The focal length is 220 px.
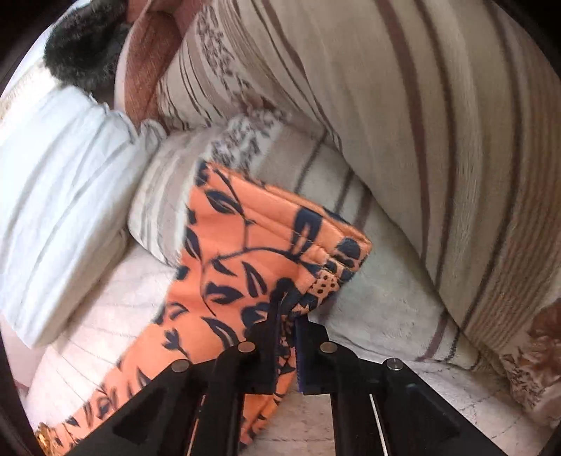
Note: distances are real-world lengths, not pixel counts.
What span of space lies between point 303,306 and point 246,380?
45mm

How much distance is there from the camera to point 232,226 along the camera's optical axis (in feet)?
0.384

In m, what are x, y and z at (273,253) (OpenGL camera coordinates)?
(-0.005, -0.003, -0.106)

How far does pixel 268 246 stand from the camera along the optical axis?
107 mm

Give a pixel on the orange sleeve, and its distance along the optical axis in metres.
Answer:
(267, 246), 0.107 metres

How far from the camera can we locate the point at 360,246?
0.285ft

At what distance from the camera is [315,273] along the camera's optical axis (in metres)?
0.094

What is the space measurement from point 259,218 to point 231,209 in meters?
0.020

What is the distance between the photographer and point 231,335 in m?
0.124

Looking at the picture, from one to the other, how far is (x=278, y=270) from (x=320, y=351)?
47mm

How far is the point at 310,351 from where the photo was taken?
75 mm

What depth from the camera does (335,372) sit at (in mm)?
61

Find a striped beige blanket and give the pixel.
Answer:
(403, 123)

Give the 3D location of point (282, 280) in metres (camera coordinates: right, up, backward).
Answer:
(-0.001, -0.017, -0.108)

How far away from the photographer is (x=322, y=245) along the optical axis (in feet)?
0.298

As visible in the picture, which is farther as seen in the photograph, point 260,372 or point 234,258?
point 234,258

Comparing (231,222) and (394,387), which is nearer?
(394,387)

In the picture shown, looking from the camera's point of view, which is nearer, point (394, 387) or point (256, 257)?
point (394, 387)

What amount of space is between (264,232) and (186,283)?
0.085 meters
